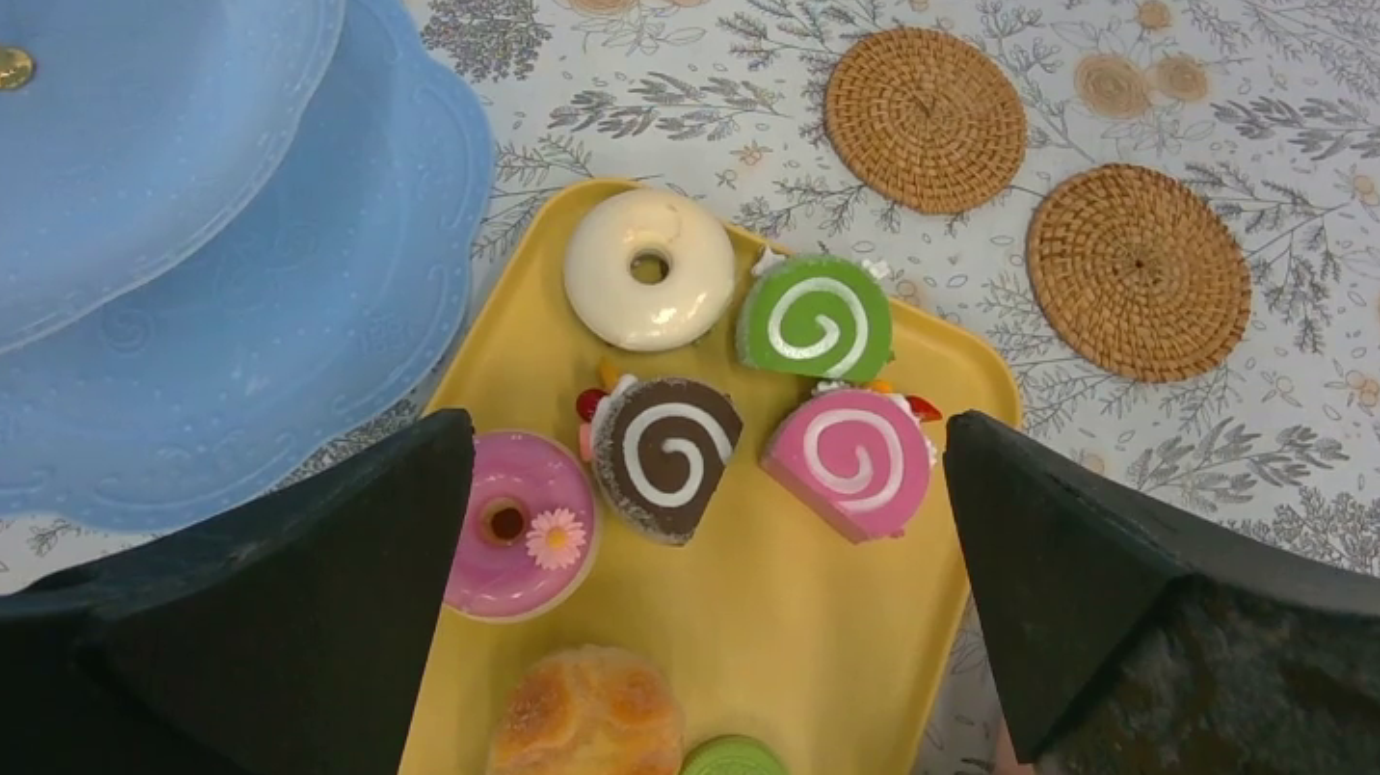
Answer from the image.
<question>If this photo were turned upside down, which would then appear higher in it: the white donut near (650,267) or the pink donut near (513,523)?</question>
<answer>The pink donut</answer>
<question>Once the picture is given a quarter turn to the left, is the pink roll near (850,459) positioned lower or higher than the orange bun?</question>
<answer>Higher</answer>
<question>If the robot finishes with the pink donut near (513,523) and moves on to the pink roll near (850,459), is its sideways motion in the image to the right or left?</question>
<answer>Right</answer>
